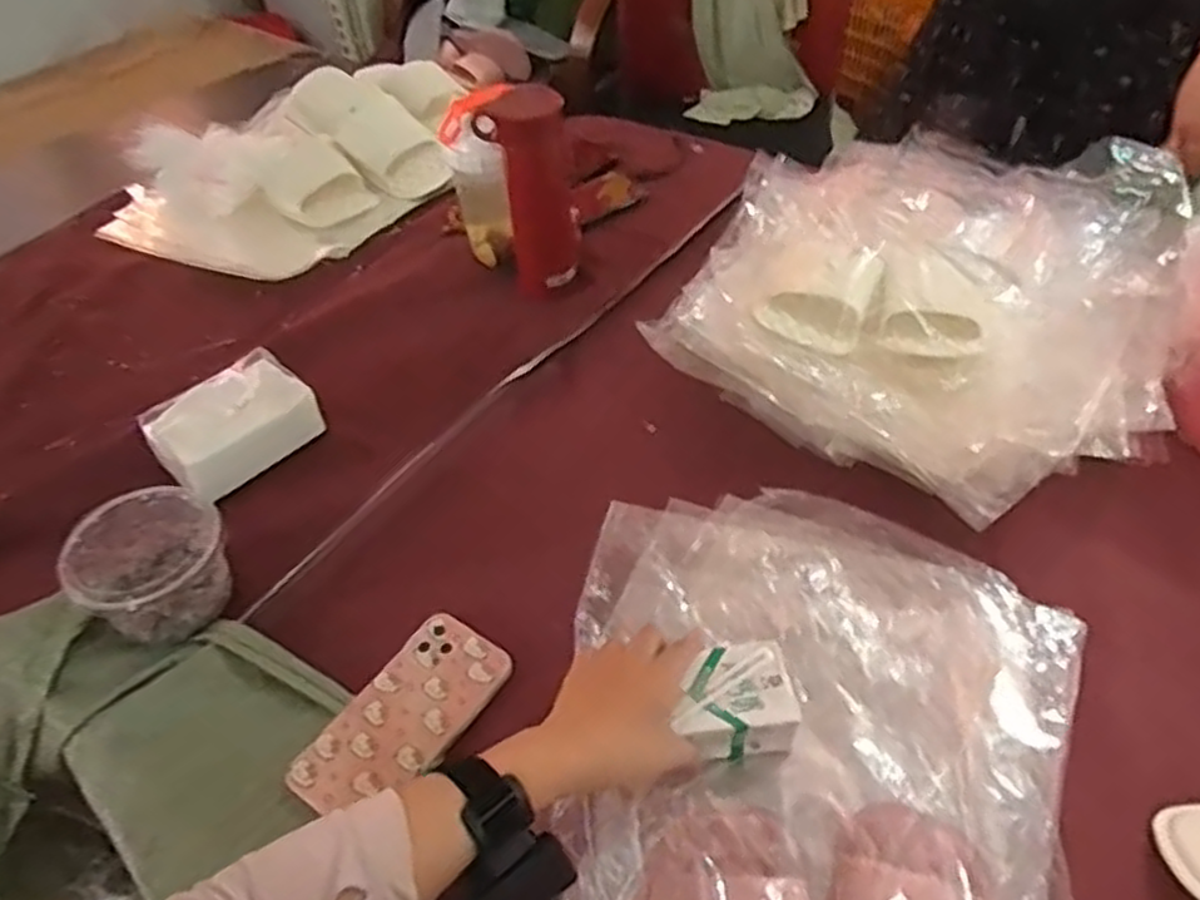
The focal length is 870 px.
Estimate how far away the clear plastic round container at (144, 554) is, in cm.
69.0
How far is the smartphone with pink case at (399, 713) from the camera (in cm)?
62.5
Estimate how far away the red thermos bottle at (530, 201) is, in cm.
90.4
